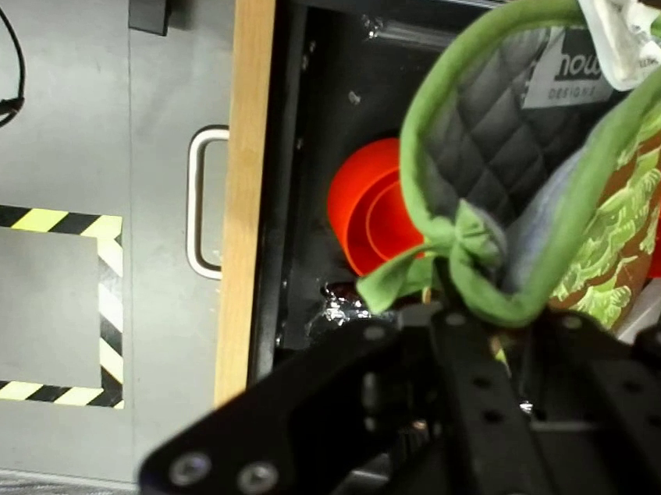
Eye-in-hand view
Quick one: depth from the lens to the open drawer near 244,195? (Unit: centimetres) 33.1 cm
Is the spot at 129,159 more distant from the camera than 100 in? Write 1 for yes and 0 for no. 0
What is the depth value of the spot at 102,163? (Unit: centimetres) 117.0 cm
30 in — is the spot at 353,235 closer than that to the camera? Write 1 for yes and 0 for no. 1
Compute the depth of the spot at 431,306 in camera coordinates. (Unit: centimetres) 13.5 cm
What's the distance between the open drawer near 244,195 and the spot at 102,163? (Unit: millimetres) 937 mm
